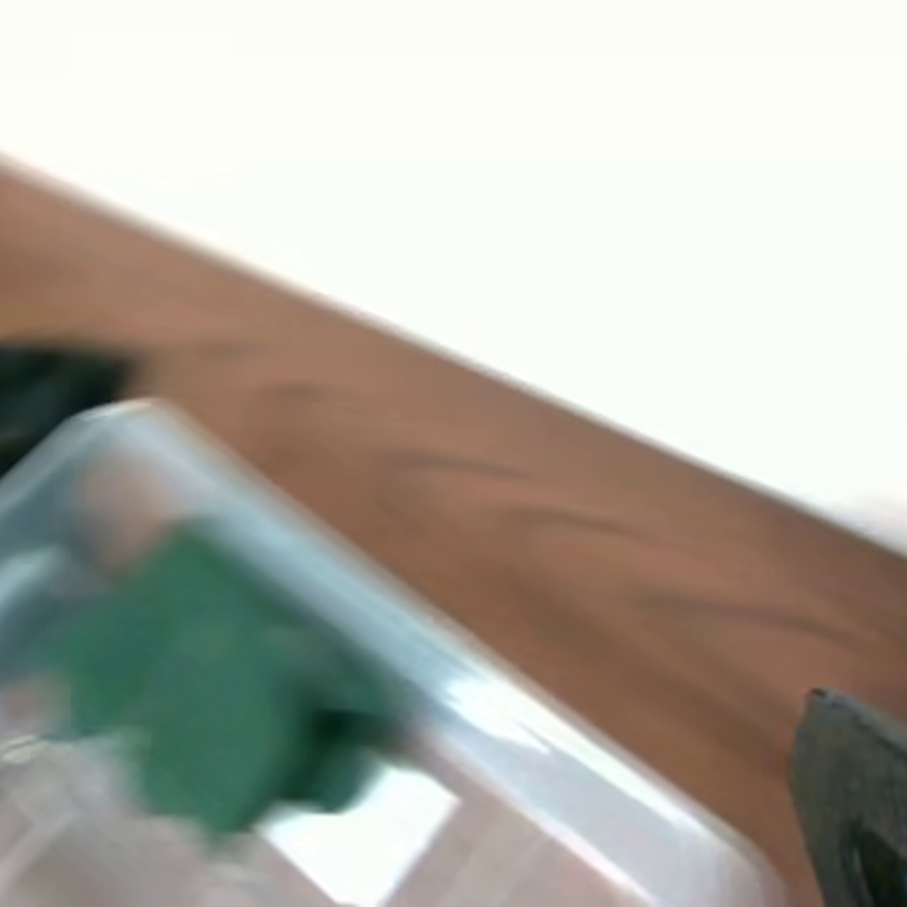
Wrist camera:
(1) In the image seen by the wrist camera, must the arm shift upward or downward to aim at the container seen at 507,815?
Solution: Down.
(2) Is the container seen at 507,815 further left than the gripper is? Return a boolean.
Solution: False
(3) Camera-to-container seen at 507,815 range?
Solution: 0.430 m.
